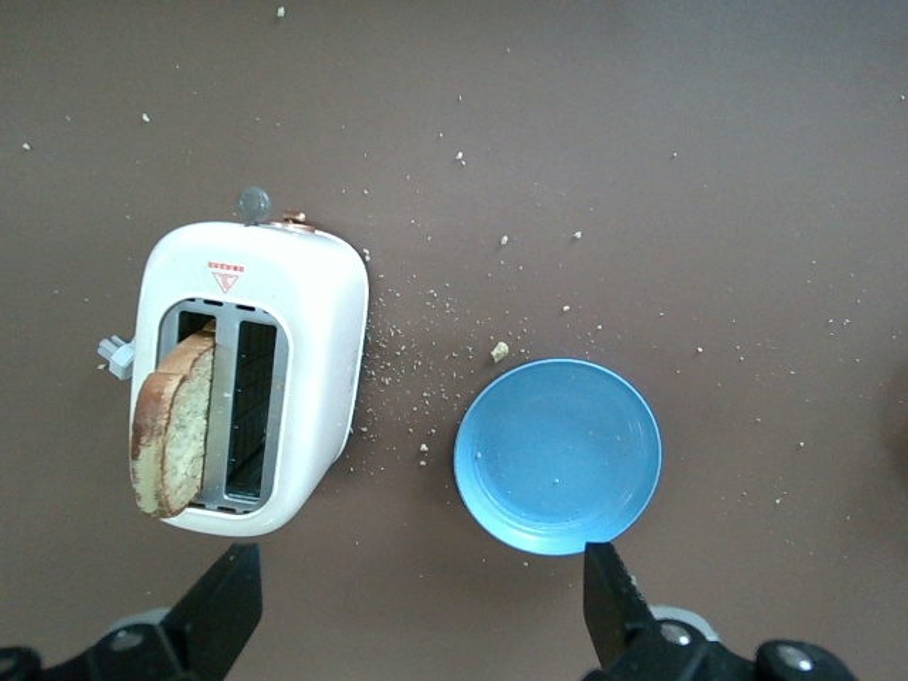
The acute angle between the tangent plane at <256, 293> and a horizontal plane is 3°.
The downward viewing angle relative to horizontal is 81°.
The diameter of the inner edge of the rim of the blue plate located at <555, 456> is 18.5 cm.
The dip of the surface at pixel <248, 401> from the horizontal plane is 85°.
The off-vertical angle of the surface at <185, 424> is 4°.
